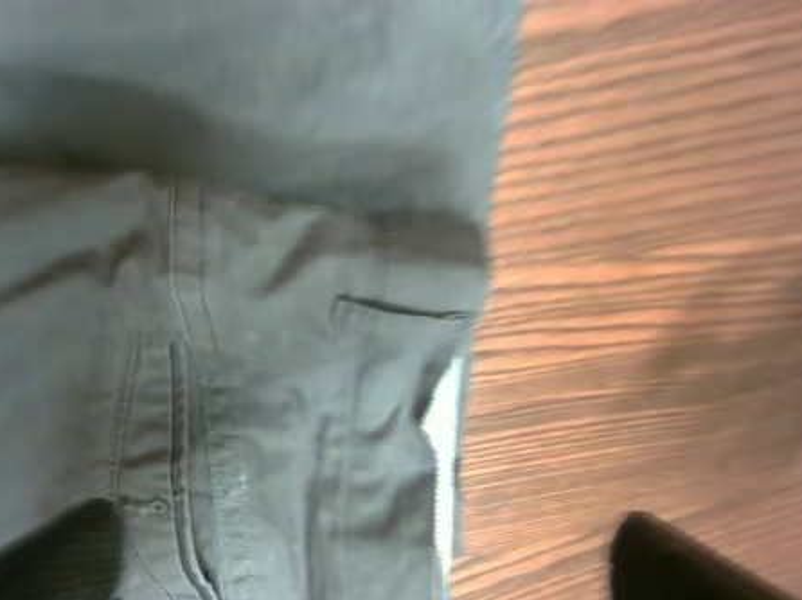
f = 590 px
the grey fabric at column 159, row 342 from gripper fingertips: 16.5cm
